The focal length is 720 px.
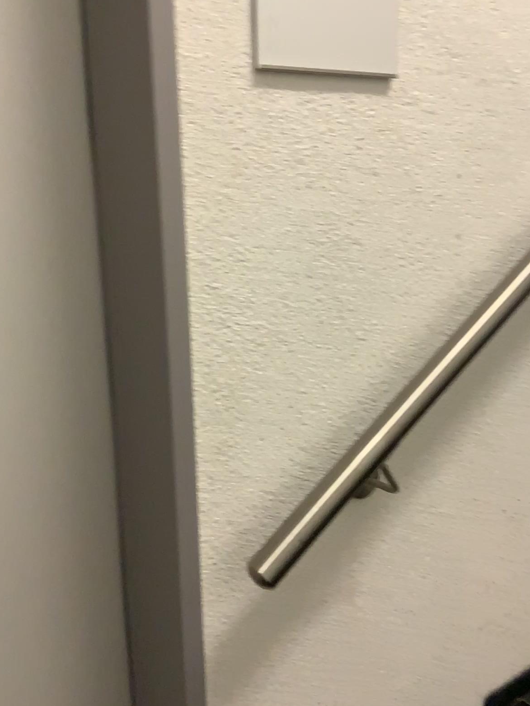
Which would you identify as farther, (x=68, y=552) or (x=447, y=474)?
(x=447, y=474)

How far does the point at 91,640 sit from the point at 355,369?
1.64 feet

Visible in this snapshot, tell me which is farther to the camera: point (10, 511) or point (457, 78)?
point (457, 78)

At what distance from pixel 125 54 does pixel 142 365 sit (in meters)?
0.33

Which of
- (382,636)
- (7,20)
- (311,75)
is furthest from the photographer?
(382,636)

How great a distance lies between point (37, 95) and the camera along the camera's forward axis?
0.79 m

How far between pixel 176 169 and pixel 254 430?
327 millimetres

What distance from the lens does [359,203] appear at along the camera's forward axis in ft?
3.04

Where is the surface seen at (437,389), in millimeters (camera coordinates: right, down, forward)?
(240, 51, 1010)

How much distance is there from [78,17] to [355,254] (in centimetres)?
43

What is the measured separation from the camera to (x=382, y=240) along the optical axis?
3.15 ft

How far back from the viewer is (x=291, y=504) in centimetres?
89

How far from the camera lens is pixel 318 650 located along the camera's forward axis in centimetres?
105

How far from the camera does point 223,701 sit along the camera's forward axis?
948 mm

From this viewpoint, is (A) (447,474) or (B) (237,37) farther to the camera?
(A) (447,474)

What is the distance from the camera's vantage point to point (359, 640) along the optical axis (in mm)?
1096

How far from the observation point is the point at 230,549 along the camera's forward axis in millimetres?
871

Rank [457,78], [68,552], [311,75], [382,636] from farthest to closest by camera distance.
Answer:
[382,636]
[457,78]
[68,552]
[311,75]

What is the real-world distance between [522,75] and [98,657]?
1.01m

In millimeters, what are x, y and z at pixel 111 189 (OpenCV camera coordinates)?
(-176, -188, 830)

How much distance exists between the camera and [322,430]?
93 cm

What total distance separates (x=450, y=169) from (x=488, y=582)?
706 millimetres

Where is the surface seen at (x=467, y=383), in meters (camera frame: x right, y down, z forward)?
(0.32, 0.05, 1.13)
